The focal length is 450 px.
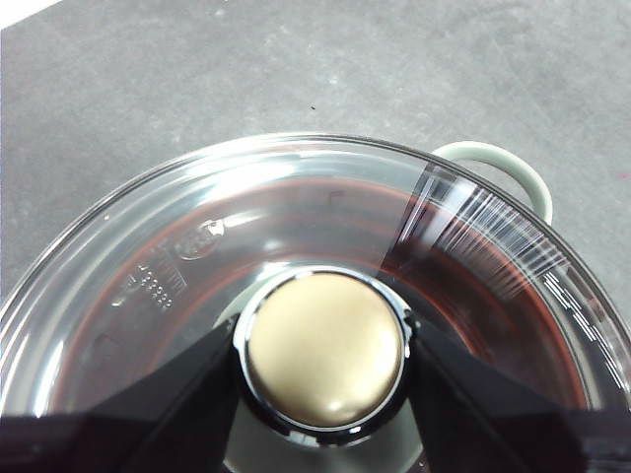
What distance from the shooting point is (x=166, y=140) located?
39.1 centimetres

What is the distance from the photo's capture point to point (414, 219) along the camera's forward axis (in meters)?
0.21

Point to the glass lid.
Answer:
(295, 228)

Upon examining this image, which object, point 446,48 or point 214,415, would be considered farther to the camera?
point 446,48

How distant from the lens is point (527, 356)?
19.4cm

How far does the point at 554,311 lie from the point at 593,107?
12.39 inches

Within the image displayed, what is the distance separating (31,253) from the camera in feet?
1.12

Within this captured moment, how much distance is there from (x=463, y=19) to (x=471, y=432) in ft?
1.60

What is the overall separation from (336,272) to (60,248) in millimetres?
133

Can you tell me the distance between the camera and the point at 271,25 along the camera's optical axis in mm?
467

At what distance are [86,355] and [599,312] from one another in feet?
0.69

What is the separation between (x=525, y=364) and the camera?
0.19m

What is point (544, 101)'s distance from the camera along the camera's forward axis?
422 millimetres

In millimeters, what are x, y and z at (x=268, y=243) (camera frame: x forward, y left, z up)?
(217, 26, -3)

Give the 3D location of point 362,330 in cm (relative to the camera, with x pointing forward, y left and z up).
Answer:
(10.9, -1.0, -2.3)

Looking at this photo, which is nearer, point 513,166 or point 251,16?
point 513,166

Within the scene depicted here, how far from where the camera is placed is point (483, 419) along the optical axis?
3.25 inches

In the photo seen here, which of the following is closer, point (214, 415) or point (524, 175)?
point (214, 415)
